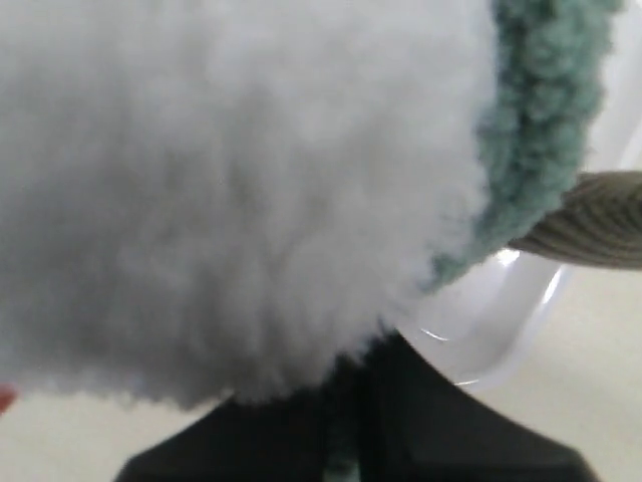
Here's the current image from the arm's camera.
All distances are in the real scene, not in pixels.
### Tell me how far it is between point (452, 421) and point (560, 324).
157 mm

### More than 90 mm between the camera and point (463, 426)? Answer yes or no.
no

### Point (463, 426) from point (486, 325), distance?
My estimate is 150 mm.

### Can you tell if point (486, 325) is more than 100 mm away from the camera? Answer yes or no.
yes

